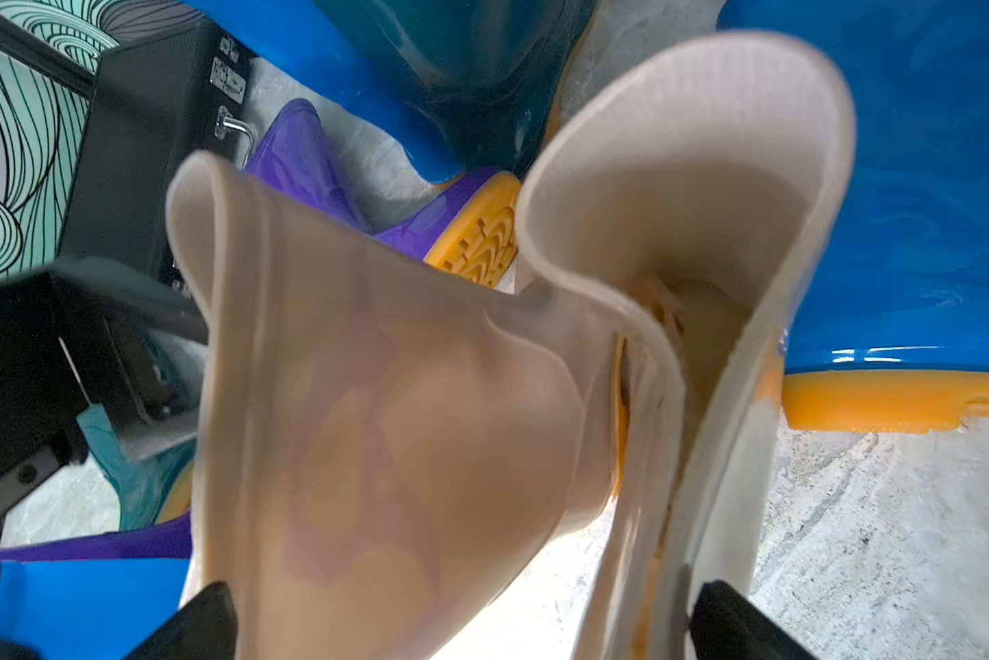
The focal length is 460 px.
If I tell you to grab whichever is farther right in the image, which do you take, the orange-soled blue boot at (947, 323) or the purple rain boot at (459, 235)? the orange-soled blue boot
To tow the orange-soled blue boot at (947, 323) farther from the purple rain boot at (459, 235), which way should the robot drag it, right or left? right
